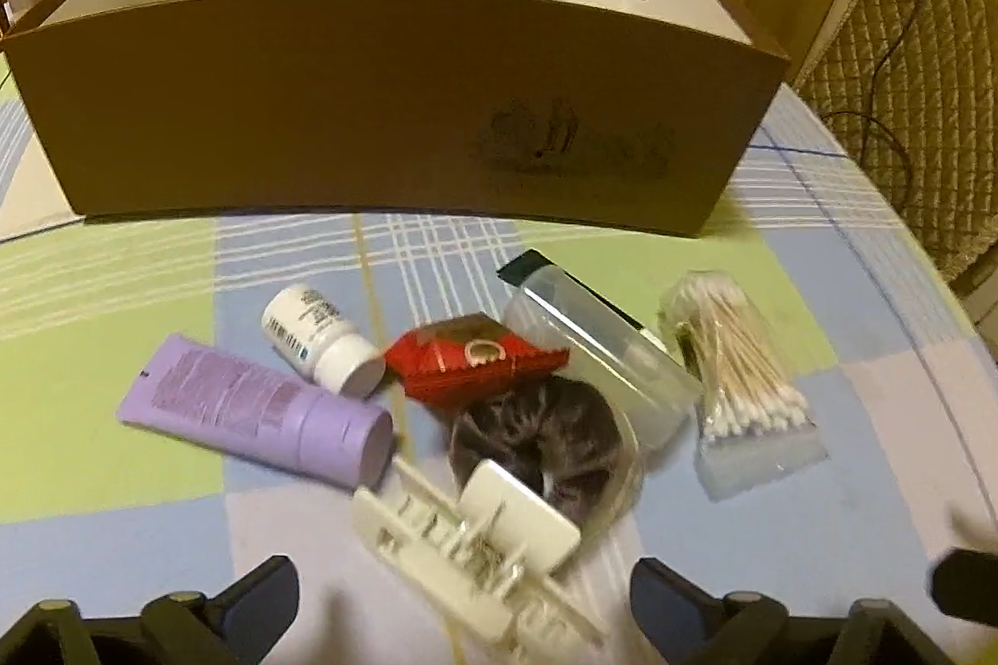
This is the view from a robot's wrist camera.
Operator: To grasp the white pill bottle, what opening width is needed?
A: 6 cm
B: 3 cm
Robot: B: 3 cm
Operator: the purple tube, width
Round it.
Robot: 3 cm
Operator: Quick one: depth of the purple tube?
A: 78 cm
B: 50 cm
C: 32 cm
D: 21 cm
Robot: D: 21 cm
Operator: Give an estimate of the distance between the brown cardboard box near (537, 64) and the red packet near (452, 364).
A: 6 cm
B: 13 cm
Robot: B: 13 cm
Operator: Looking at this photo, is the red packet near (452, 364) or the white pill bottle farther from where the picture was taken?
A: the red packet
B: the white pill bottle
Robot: B: the white pill bottle
